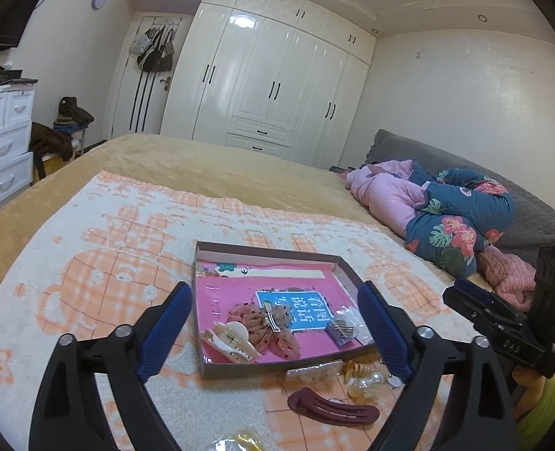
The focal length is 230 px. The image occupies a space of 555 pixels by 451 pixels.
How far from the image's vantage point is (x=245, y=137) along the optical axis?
2.57 m

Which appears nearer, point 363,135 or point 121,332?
point 121,332

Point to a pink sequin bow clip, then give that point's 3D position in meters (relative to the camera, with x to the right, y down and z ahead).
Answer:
(270, 328), at (-0.008, 0.128, 0.264)

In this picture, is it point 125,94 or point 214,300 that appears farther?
point 125,94

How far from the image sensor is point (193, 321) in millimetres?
264

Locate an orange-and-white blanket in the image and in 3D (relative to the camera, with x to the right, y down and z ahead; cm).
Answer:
[108,256], at (-27.3, 5.0, 29.1)

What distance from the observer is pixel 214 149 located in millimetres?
1401

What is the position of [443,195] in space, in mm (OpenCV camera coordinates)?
(700, -125, 770)

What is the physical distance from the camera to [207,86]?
2.14 m

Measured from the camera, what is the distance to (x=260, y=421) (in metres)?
0.17

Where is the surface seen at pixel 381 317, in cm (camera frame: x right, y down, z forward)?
(4.3, 3.8, 8.2)

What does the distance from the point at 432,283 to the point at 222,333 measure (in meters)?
0.63

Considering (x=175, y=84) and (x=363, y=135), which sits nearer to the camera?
(x=175, y=84)

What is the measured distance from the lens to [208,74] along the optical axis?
2066mm

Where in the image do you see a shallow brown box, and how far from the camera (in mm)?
(237, 370), 199 mm

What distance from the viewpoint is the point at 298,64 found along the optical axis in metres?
2.28

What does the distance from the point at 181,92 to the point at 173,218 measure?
7.660 ft

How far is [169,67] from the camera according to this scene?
2172mm

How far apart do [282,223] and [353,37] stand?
125.92 inches

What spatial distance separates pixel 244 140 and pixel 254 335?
2624mm

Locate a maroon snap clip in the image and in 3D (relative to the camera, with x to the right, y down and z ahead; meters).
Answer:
[333,407], at (0.065, 0.209, 0.193)
